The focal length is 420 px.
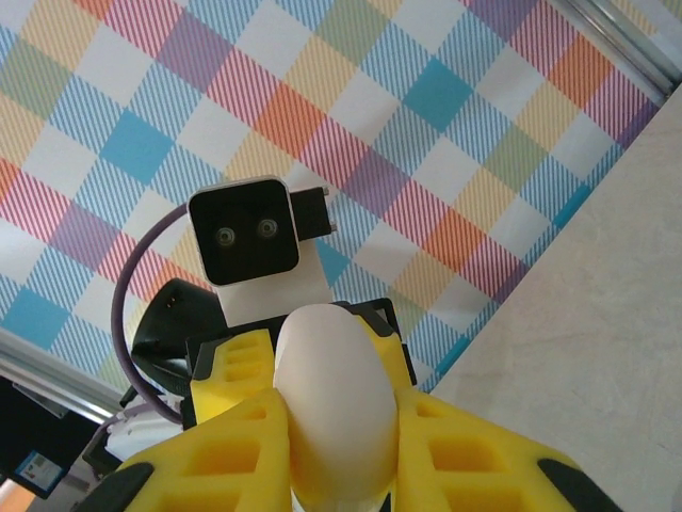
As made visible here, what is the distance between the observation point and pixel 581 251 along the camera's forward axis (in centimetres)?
62.6

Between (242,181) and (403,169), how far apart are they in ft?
1.86

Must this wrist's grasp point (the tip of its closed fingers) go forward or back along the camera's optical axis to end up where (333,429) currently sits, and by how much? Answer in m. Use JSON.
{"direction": "back", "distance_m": 0.018}

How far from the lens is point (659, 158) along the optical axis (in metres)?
0.60

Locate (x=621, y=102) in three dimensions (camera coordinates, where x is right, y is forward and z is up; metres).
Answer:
(0.493, 0.715, 0.266)

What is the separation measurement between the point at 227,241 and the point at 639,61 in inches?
31.79

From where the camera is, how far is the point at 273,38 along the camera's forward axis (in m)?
0.64

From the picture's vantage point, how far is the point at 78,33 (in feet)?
2.03

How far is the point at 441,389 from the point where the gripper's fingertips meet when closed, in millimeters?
686

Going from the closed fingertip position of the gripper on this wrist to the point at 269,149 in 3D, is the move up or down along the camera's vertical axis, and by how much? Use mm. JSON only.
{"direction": "up", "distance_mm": 209}

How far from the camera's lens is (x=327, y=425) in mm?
75

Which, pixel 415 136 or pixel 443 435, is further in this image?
pixel 415 136

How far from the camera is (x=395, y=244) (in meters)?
0.73

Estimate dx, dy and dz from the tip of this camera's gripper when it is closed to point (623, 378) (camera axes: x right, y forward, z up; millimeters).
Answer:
(316, 364, -98)

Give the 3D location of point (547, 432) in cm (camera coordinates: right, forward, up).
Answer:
(25.5, 50.1, -21.1)

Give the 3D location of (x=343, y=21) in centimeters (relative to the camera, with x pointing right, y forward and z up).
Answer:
(1.2, 64.3, 36.4)

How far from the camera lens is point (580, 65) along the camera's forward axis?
69.3 cm

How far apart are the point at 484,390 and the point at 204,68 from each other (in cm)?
65.4

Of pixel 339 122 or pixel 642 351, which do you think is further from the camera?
pixel 339 122

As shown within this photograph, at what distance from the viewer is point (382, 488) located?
78mm

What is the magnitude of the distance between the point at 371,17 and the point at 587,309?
1.742ft

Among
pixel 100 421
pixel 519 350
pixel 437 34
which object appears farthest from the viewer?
pixel 100 421

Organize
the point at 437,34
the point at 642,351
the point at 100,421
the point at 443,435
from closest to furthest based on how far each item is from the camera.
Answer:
the point at 443,435 < the point at 642,351 < the point at 437,34 < the point at 100,421

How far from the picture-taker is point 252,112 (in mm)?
663

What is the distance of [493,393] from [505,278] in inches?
9.41

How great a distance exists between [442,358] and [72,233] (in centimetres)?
68.8

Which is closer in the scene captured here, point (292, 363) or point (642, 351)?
point (292, 363)
